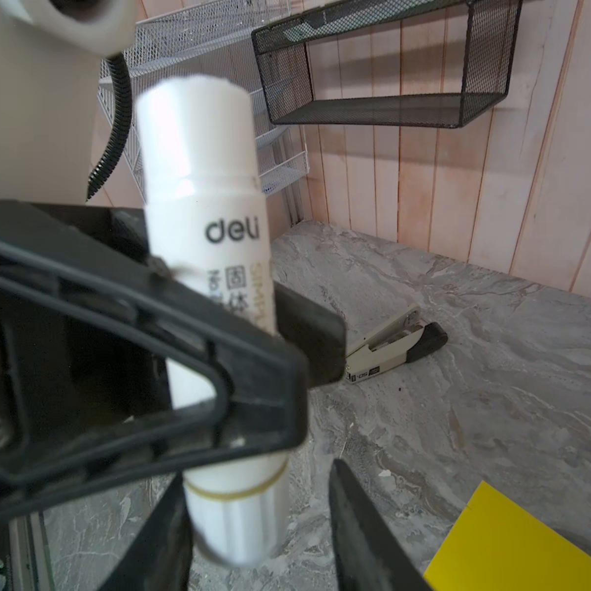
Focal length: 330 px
With y measured downward from the top of the image, whose center has the lower y number, the stapler seen at (390, 343) or the white glue stick seen at (207, 230)?
Answer: the white glue stick
After a quarter turn clockwise of the image, which of the white glue stick seen at (207, 230) or the stapler seen at (390, 343) lies closer to the right edge?
Answer: the white glue stick
With depth measured from the camera, does `depth(the white glue stick seen at (207, 230)) < depth(the stapler seen at (390, 343))` hold?
Answer: yes
In the camera view, which side of the stapler seen at (390, 343), left or right, faces away from the gripper?
Answer: right
Between the white glue stick seen at (207, 230) and the stapler seen at (390, 343), which would max() with key set to pixel x return, the stapler seen at (390, 343) or the white glue stick seen at (207, 230)?
Answer: the stapler
